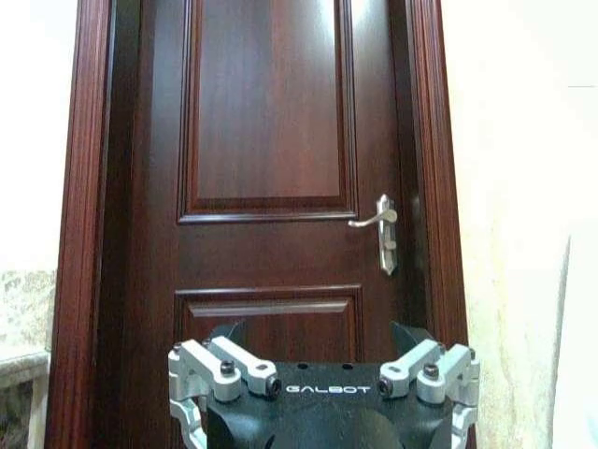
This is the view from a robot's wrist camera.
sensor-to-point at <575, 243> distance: 23.7 inches
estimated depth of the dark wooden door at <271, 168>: 28.9 inches
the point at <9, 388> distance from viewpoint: 19.9 inches
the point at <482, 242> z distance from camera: 23.9 inches
